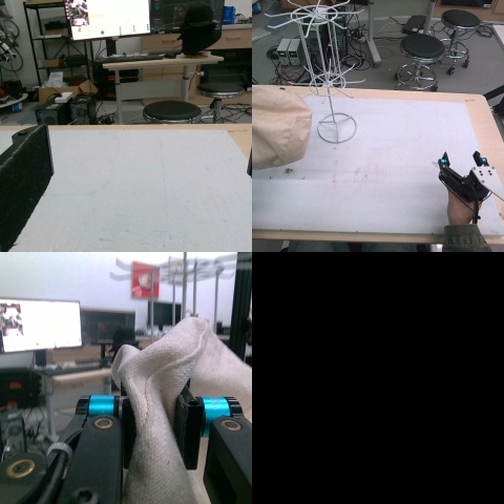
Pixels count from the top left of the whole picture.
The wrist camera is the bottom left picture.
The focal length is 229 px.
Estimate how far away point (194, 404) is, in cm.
8.6
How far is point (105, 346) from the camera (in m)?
2.181
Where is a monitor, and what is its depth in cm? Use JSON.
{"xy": [37, 323], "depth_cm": 163.5}
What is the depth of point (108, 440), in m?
0.066
